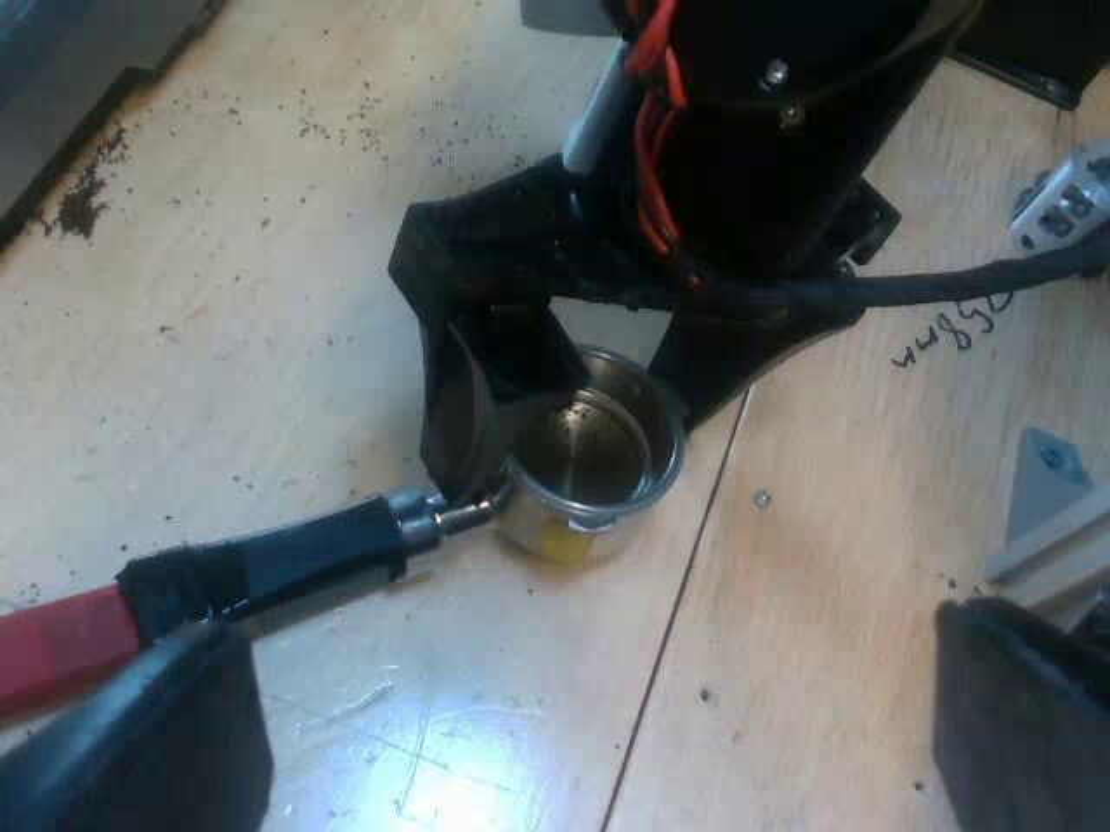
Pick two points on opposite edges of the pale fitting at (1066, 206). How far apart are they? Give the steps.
Physical span ≈ 3.0 cm
Edge pixels: (1053, 169), (1079, 242)
Span in pixels = sqrt((1079 - 1053)^2 + (242 - 169)^2) = 77 px
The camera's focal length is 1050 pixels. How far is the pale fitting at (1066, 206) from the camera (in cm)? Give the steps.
Depth = focal length * physical span / span in pixels = 1050 * 3.0 / 77 = 40.9 cm
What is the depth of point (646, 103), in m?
0.212
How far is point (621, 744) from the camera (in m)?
0.307
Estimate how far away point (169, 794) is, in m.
0.096
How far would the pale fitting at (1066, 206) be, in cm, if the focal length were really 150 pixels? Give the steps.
Depth = focal length * physical span / span in pixels = 150 * 3.0 / 77 = 5.8 cm
